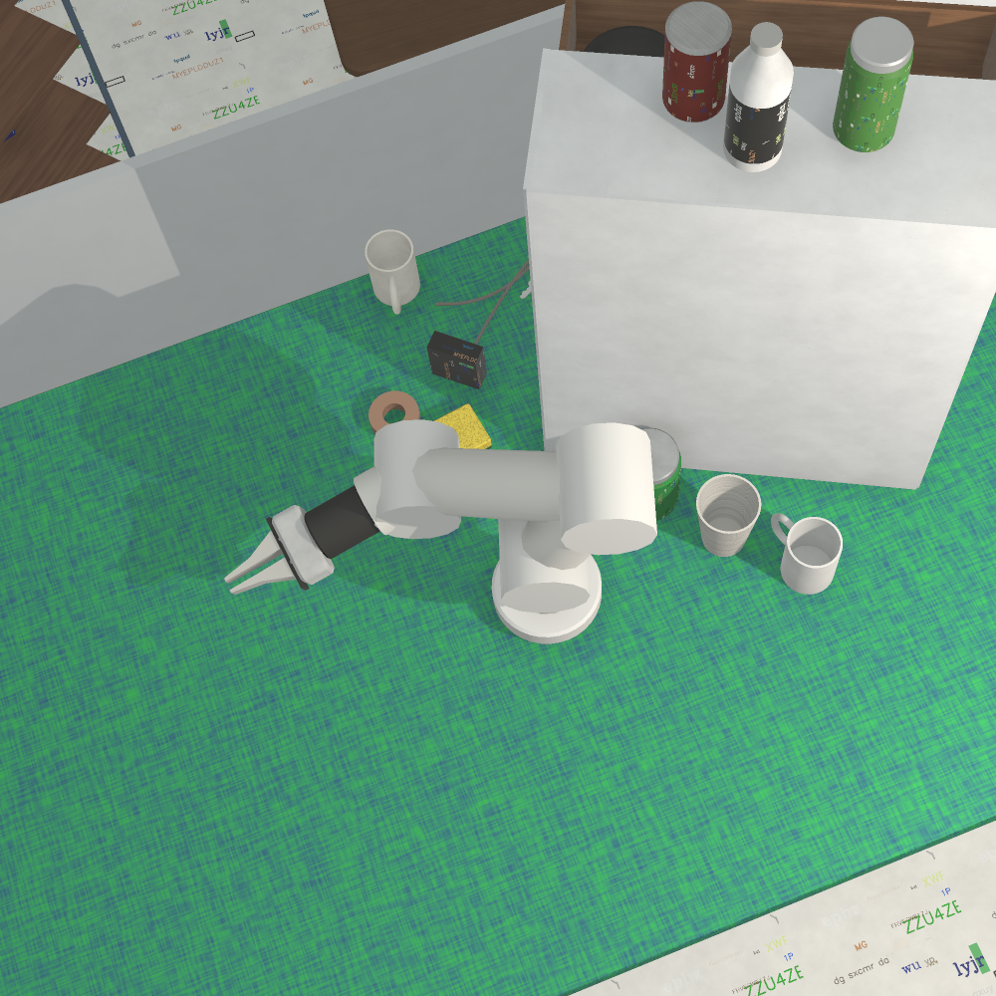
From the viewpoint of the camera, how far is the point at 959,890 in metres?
3.121

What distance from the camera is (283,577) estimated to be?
91.10 inches

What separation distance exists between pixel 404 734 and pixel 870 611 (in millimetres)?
628

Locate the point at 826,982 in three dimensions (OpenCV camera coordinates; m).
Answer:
(0.558, 0.823, 3.073)

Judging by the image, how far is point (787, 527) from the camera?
2334 millimetres

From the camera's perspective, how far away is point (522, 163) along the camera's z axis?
285.4 cm

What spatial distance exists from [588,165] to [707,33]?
7.30 inches

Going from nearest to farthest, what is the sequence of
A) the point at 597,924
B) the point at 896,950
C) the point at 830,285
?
the point at 830,285 → the point at 597,924 → the point at 896,950

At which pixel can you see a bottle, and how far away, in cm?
(758, 101), 175.7 cm

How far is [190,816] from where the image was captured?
2310 millimetres

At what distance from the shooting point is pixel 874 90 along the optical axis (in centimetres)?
176.7

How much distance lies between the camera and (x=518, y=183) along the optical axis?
2900mm

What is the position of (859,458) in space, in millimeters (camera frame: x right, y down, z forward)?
(472, -51, 2363)

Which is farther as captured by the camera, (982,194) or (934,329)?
(934,329)

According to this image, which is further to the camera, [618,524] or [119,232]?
[119,232]

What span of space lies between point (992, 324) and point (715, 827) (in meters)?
0.816

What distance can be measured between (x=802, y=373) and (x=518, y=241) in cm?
60.4

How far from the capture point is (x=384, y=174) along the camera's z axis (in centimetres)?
274.0
